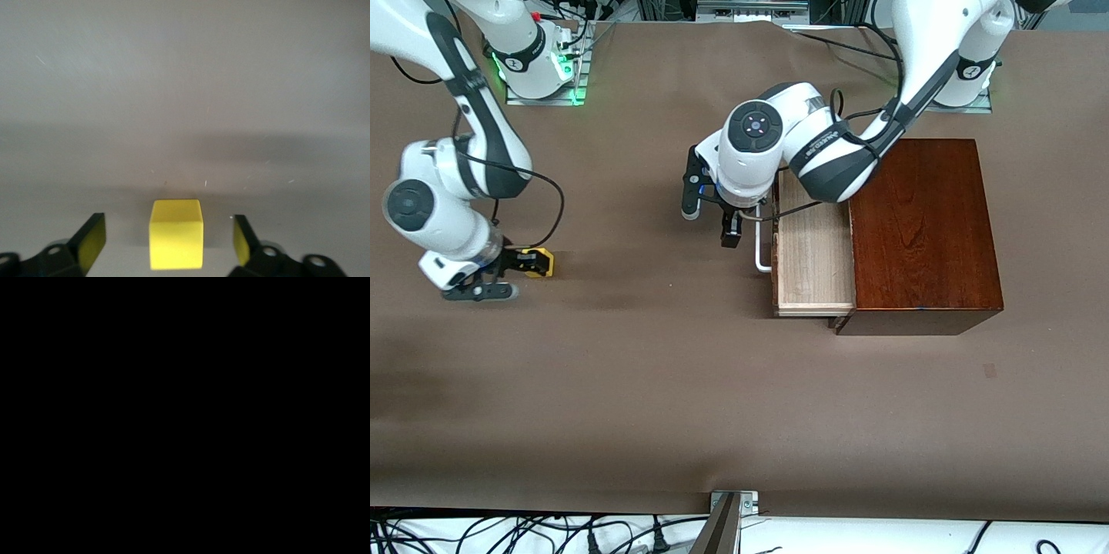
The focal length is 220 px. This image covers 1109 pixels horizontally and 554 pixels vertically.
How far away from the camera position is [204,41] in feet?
0.710

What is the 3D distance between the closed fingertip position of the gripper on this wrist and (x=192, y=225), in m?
0.040

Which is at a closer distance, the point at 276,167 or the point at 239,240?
the point at 239,240

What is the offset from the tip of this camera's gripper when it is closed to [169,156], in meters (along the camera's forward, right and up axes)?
(0.074, -0.008, 0.041)

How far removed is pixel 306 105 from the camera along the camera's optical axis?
0.226m

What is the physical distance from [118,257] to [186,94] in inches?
8.04

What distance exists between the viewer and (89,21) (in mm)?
214

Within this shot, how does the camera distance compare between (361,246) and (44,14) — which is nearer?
(44,14)

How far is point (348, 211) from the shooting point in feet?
0.811

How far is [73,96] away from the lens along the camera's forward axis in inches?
8.94

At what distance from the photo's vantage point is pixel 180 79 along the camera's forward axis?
0.732 ft

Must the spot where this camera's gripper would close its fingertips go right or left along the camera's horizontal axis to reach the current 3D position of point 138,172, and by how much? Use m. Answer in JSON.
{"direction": "left", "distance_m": 0.041}

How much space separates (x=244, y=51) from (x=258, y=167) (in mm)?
120

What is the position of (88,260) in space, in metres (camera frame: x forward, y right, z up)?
(0.124, -0.055, -0.068)

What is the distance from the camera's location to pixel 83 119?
0.231 meters

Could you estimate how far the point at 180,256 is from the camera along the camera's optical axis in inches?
7.91

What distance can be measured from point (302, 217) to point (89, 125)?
252mm

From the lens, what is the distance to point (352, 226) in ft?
0.821

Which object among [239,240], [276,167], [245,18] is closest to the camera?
[239,240]

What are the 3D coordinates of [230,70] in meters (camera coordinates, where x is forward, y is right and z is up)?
(0.221, 0.043, 0.069)

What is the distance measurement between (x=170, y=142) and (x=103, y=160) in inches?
2.95

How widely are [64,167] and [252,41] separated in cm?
23.5

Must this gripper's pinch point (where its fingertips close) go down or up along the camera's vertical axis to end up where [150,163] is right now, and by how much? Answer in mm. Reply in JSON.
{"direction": "up", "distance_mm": 34}

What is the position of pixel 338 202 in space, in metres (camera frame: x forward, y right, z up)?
(0.245, 0.168, -0.070)

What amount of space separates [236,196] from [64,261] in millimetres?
183

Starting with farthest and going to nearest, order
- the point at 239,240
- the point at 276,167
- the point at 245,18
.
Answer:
the point at 276,167, the point at 245,18, the point at 239,240

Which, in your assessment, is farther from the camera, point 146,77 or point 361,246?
point 361,246
